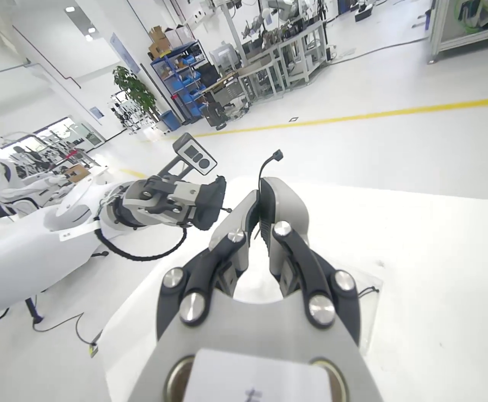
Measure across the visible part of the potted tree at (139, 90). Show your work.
Physical size ≈ 51.8 cm
Edges: (131, 99), (145, 86)
Apparent size = √((145 - 131)² + (99 - 86)²) = 19 px
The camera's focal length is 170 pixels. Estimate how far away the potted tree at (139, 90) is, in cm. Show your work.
Distance from the camera = focal length · physical size / apparent size = 170 · 51.8 / 19 = 463.5 cm
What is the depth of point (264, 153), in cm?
213.0
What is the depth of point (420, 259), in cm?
28.3
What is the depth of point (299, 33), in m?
3.008
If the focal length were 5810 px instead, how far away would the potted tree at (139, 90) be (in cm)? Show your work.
Distance from the camera = focal length · physical size / apparent size = 5810 · 51.8 / 19 = 15839.9 cm
